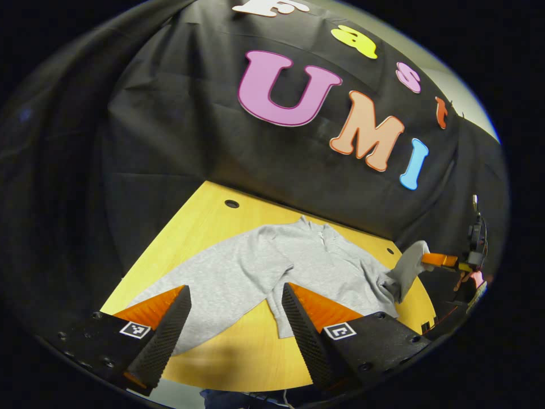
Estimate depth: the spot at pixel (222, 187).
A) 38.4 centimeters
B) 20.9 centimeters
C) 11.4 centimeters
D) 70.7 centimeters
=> D
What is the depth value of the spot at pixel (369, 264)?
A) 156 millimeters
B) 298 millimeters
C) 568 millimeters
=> C
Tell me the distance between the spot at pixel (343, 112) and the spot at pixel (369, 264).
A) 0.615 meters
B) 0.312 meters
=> A
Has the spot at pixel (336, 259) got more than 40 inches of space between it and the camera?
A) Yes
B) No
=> B
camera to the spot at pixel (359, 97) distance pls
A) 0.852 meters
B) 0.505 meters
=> B
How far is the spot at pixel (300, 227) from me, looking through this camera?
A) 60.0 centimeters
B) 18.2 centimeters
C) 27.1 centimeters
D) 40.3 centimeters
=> A
